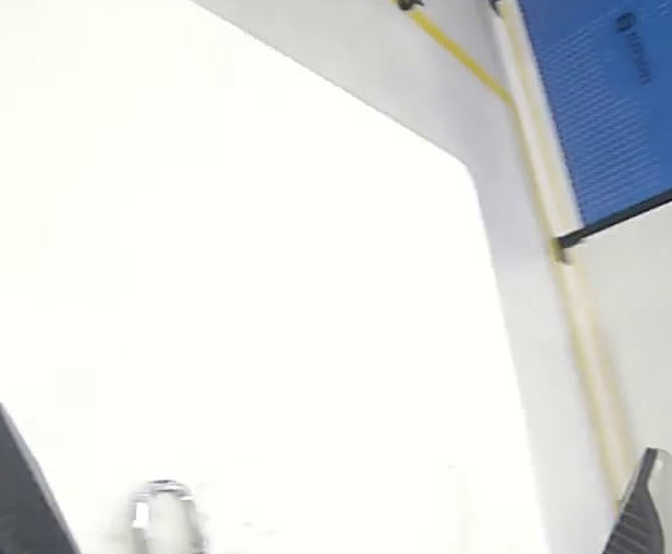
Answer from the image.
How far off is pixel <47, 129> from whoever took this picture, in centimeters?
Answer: That's 32.0 centimeters.
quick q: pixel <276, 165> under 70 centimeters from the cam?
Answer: Yes
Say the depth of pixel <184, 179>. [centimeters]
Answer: The depth is 38.0 centimeters.
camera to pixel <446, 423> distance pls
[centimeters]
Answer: 52.1 centimeters, roughly.
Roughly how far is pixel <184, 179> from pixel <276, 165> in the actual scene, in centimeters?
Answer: Somewhere around 8.9 centimeters.
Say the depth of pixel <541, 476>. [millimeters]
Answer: Approximately 2346 millimeters.
